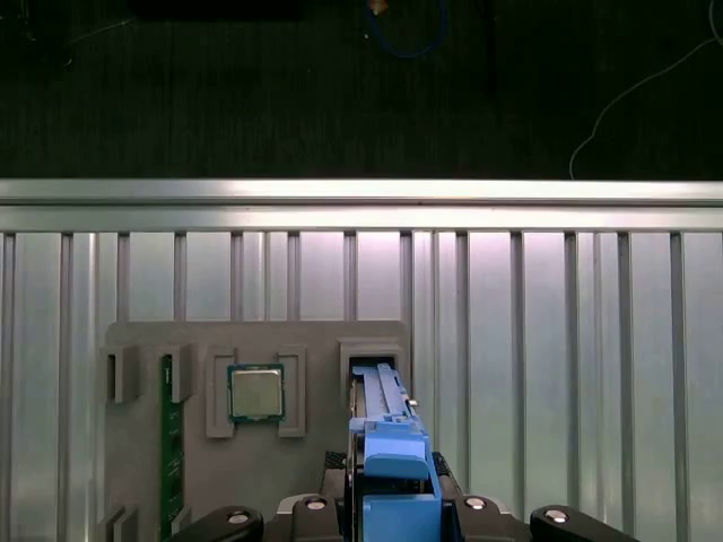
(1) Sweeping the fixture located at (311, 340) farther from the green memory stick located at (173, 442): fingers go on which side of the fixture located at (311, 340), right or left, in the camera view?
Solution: left
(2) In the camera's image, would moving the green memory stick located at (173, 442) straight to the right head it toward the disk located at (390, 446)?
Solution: yes
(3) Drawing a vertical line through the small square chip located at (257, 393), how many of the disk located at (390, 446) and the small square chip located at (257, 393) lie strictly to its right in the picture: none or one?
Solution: one
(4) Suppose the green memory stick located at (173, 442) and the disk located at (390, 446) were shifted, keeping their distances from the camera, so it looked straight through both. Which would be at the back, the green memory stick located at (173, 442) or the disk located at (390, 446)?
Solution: the green memory stick
